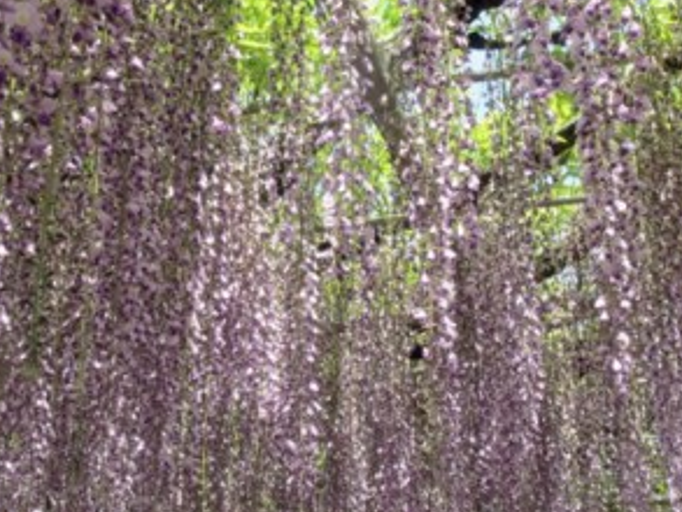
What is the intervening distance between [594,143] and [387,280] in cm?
274

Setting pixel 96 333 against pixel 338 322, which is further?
pixel 338 322

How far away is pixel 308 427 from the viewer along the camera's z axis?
4804 mm

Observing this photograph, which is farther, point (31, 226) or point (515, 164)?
point (515, 164)

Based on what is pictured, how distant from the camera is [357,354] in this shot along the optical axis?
240 inches

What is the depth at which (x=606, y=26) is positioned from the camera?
2.87 m

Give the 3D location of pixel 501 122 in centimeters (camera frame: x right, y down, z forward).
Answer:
(80, -67, 504)

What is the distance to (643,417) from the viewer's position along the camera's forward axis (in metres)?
6.26

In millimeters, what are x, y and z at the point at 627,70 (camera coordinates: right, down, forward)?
(886, -575, 3157)

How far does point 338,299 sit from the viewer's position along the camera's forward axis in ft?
21.3

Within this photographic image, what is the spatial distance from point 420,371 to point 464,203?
107 inches

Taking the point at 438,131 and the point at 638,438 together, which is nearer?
the point at 438,131

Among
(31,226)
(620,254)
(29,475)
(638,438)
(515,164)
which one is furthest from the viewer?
(638,438)

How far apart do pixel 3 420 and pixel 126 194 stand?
38.3 inches

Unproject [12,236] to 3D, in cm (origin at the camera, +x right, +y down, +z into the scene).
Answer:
(-92, -6, 280)

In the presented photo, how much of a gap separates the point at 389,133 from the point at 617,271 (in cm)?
214

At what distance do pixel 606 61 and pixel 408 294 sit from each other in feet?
9.32

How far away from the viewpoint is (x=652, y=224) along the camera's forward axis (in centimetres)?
474

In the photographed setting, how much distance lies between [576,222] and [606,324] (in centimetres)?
203

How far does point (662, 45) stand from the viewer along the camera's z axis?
15.7ft

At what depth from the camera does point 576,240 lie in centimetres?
585

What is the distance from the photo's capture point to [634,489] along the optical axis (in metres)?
6.48

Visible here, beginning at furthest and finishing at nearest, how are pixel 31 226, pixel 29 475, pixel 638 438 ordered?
pixel 638 438, pixel 29 475, pixel 31 226
